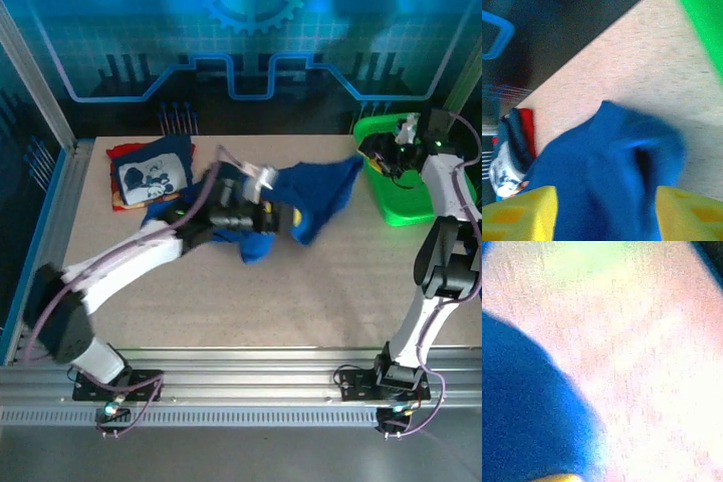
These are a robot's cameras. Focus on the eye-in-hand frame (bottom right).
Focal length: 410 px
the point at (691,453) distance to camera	457 millimeters
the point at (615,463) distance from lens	396 millimeters
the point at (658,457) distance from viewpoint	428 millimeters
